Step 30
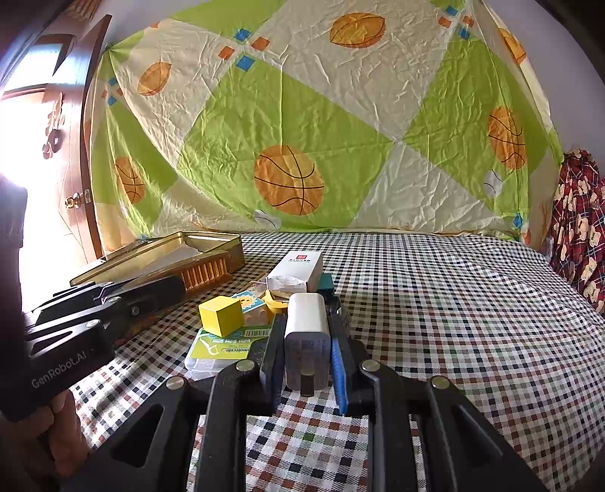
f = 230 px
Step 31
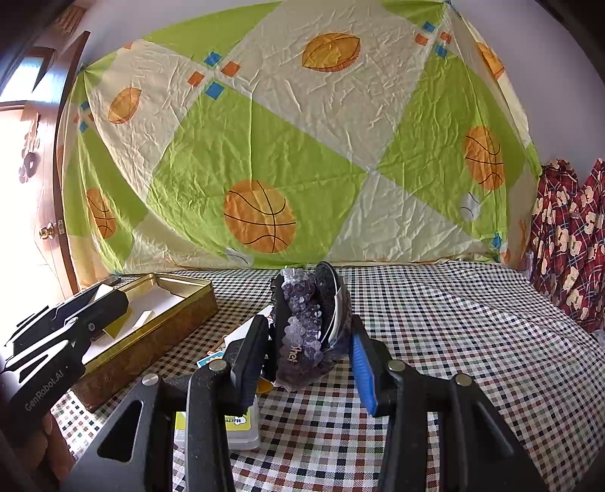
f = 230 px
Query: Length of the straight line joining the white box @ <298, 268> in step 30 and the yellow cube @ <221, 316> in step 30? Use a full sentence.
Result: Measured point to point, the white box @ <298, 268> in step 30 and the yellow cube @ <221, 316> in step 30 are 3.5 inches apart.
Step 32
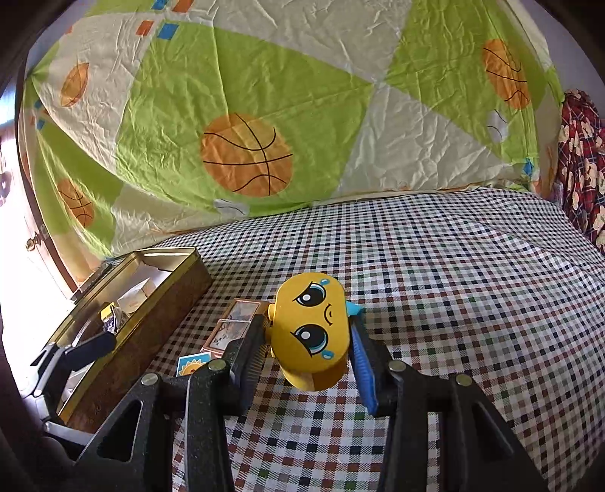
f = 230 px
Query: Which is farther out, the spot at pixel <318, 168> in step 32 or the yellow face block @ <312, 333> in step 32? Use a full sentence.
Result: Between the spot at pixel <318, 168> in step 32 and the yellow face block @ <312, 333> in step 32, the more distant from the lens is the spot at pixel <318, 168> in step 32.
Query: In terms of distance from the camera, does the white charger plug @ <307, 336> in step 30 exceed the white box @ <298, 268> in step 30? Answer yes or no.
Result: No
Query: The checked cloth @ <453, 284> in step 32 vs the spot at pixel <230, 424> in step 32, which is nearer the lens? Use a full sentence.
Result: Of the checked cloth @ <453, 284> in step 32 and the spot at pixel <230, 424> in step 32, the shallower in depth is the spot at pixel <230, 424> in step 32.
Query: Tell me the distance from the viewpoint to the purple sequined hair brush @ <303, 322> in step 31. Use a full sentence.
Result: From where the picture was taken, the purple sequined hair brush @ <303, 322> in step 31 is about 4.3 inches away.
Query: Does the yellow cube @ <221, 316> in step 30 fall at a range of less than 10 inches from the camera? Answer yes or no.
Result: Yes
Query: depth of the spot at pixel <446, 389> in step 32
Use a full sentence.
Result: The z-distance from the camera to the spot at pixel <446, 389> in step 32 is 2.5 inches.
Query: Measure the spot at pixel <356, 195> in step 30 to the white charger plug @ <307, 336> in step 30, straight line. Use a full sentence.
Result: A string stretched from the spot at pixel <356, 195> in step 30 to the white charger plug @ <307, 336> in step 30 would measure 16.7 inches.
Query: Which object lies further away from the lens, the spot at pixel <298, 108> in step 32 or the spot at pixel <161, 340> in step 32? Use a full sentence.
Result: For the spot at pixel <298, 108> in step 32 versus the spot at pixel <161, 340> in step 32, the deeper object is the spot at pixel <298, 108> in step 32.
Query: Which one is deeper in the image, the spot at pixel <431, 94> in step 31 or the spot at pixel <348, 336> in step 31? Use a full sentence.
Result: Comparing how far the spot at pixel <348, 336> in step 31 and the spot at pixel <431, 94> in step 31 are from the camera, the farther is the spot at pixel <431, 94> in step 31.
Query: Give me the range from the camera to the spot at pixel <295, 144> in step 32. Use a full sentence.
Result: The camera sees the spot at pixel <295, 144> in step 32 at a depth of 13.3 inches.
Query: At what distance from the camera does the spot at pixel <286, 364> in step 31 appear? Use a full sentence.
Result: The z-distance from the camera to the spot at pixel <286, 364> in step 31 is 3.9 inches.
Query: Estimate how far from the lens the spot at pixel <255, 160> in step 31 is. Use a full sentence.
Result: Seen from the camera, the spot at pixel <255, 160> in step 31 lies at a depth of 17.3 inches.
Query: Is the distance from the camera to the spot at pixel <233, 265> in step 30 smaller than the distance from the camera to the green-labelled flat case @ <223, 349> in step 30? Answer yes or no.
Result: No
